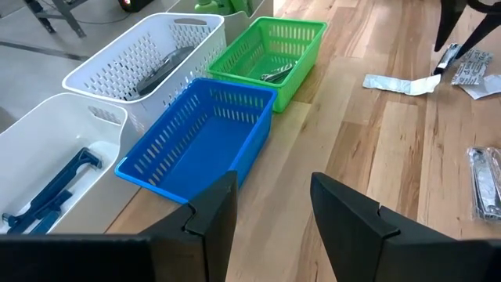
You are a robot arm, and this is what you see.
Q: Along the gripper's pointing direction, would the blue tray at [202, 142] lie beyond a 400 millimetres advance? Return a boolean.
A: false
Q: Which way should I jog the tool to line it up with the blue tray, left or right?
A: The blue tray is positioned to the gripper's left.
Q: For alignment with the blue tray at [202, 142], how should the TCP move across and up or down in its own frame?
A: The gripper should go 74 millimetres left and 53 millimetres down.
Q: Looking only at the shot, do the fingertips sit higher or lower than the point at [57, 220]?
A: The fingertips are higher in the shot.
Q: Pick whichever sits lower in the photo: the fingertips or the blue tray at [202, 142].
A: In the photo, the fingertips appear lower than the blue tray at [202, 142].
